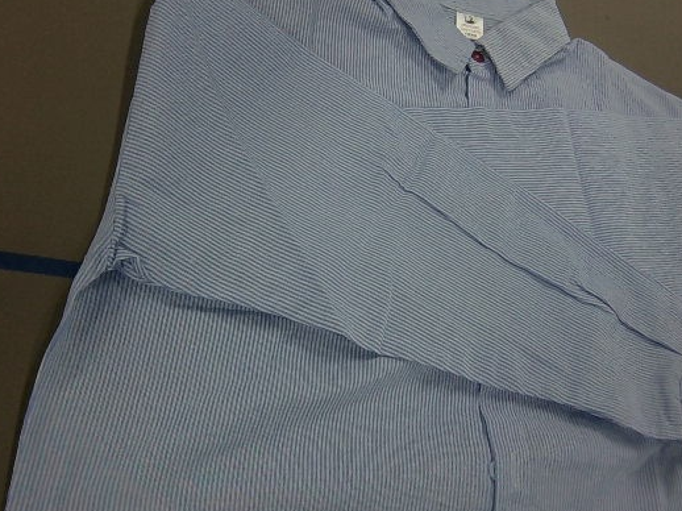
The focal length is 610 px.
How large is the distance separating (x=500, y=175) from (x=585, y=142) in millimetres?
98

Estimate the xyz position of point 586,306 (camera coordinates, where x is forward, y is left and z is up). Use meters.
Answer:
(0.448, -0.179, -0.037)

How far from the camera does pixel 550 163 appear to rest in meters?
0.489

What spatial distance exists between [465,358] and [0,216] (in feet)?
0.957

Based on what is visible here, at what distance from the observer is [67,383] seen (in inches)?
12.79

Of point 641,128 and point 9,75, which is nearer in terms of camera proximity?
point 9,75

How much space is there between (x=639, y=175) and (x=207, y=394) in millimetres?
399

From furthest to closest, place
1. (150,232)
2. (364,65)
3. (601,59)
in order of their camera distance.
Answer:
(601,59) > (364,65) > (150,232)

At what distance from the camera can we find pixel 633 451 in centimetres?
42.0

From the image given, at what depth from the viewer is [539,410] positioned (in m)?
0.412

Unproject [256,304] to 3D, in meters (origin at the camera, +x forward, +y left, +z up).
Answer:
(0.366, 0.051, -0.029)

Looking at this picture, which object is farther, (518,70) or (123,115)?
(518,70)

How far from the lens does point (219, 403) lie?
345 millimetres

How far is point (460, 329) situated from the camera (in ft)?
1.336

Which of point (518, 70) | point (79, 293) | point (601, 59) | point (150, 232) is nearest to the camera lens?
point (79, 293)

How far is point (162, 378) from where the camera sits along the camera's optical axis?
342 mm

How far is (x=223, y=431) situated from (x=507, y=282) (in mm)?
221

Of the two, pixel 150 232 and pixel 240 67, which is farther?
pixel 240 67

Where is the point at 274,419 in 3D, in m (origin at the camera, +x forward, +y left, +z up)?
(0.351, 0.038, -0.093)

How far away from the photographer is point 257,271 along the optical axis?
0.374m

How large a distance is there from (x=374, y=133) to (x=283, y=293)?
14.3cm

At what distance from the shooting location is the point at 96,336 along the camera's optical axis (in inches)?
13.32

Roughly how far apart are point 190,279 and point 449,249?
0.594 feet
